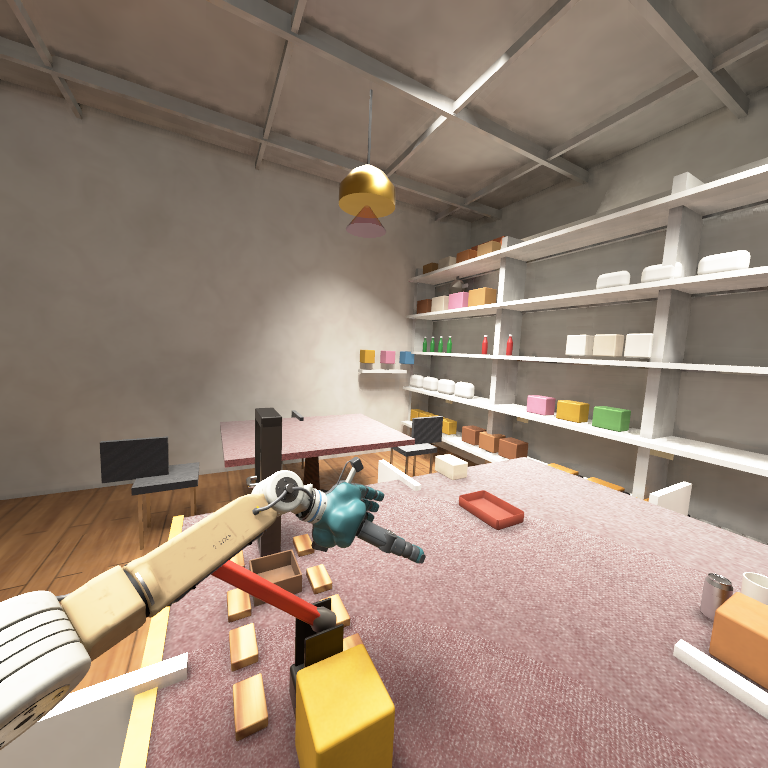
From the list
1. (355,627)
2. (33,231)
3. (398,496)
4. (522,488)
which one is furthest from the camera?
(33,231)

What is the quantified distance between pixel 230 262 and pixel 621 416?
4.002 meters

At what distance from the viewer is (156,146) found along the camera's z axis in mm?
3166

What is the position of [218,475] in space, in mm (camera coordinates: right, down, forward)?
(-1904, 1052, 3684)

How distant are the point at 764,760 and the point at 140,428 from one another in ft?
14.099

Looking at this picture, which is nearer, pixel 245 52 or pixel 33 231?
pixel 245 52

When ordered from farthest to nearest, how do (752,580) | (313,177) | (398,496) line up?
(313,177), (398,496), (752,580)

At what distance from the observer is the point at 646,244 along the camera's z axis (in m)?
2.526

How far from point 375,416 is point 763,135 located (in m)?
4.423

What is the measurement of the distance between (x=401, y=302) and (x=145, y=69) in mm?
3285

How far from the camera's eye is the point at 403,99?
267.2cm

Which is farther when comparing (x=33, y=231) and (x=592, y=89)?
(x=33, y=231)

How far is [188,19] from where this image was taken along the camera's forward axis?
2.086m

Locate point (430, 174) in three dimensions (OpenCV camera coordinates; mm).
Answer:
(549, -2473, 3781)

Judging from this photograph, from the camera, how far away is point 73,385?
307.5 cm

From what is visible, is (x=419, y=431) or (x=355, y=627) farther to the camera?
(x=419, y=431)

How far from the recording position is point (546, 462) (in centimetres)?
330.2

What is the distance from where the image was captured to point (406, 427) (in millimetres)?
4965

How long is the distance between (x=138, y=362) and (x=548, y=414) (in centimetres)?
406.2

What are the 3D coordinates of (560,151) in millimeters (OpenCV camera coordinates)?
(1687, -2222, 3061)

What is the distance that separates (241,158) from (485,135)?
2.572 meters

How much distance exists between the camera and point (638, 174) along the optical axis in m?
3.117

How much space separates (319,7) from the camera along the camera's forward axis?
197.7 cm
